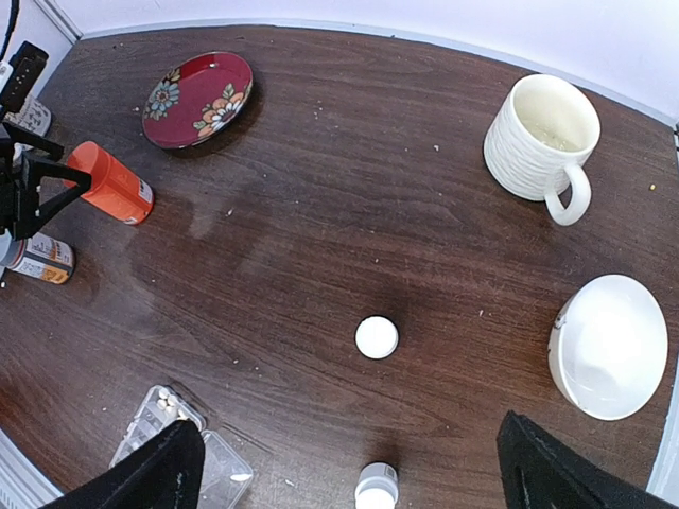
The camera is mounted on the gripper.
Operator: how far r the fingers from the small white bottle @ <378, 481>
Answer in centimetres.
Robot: 18.7 cm
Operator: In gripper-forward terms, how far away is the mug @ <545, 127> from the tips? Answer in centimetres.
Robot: 26.5 cm
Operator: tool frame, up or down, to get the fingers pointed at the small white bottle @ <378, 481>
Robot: down
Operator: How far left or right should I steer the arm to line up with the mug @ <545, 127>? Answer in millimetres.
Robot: 196 mm right
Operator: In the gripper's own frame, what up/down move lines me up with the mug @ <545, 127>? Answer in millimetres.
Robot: 78 mm up
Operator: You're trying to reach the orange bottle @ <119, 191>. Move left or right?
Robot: left
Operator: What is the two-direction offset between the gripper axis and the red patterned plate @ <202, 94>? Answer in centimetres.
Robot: 18.6 cm left, 10.8 cm up
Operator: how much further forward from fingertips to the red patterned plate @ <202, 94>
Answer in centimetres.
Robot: 39.2 cm
